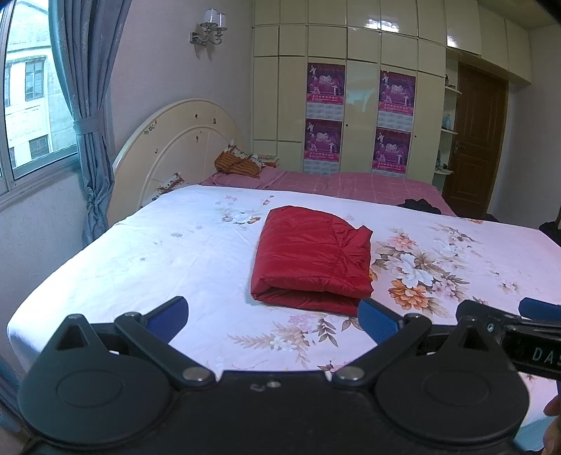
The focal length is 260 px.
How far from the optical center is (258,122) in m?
2.59

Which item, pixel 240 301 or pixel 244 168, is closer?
pixel 240 301

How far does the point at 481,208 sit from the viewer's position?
2806 mm

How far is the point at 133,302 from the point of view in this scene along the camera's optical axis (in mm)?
461

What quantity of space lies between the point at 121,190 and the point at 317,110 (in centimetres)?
206.3

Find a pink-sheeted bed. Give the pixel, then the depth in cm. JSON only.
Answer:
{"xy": [351, 184], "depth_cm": 190.0}

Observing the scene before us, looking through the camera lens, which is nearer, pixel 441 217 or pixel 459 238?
pixel 459 238

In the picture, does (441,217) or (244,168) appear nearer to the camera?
(441,217)

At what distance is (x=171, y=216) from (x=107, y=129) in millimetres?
615

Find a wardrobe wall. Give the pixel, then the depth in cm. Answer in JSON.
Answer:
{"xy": [361, 105], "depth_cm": 228.6}

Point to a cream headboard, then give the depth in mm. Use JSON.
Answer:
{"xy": [179, 147], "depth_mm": 1446}

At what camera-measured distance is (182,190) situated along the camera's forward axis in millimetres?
987

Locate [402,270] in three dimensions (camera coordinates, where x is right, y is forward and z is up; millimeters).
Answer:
(300, 581, -74)

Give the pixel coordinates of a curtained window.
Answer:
(81,116)

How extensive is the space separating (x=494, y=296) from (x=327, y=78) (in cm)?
246.2

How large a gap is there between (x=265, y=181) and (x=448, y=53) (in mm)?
2618

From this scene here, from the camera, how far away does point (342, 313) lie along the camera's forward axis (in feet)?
1.50

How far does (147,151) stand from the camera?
1191 millimetres

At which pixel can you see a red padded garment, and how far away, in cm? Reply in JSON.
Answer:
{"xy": [312, 257], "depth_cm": 45.9}

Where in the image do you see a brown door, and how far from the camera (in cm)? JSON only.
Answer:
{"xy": [477, 140], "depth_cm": 242.1}

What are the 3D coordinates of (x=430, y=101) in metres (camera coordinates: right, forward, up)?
(1.551, 2.079, 1.419)

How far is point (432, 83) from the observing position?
197.2 cm

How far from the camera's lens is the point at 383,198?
169.9 centimetres
